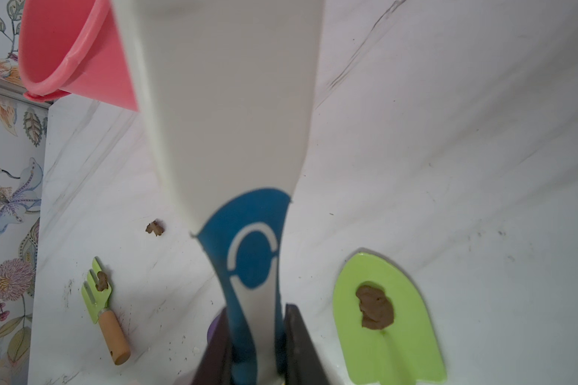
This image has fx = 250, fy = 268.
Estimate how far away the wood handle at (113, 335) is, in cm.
35.9
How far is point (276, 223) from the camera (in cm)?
6.3
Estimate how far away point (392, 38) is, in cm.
24.2
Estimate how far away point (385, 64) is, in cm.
24.2
